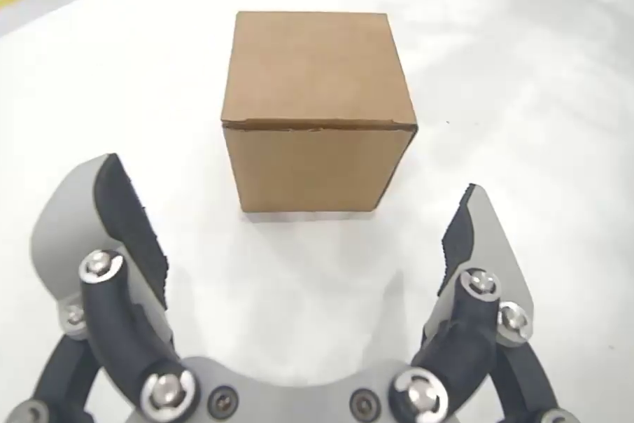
In this image, is the small brown cube-shaped carton narrower than 0.06 m?
a: No
b: Yes
=> a
Find the distance between the small brown cube-shaped carton and the camera.
a: 0.069 m
b: 0.139 m
c: 0.279 m
d: 0.034 m
=> b
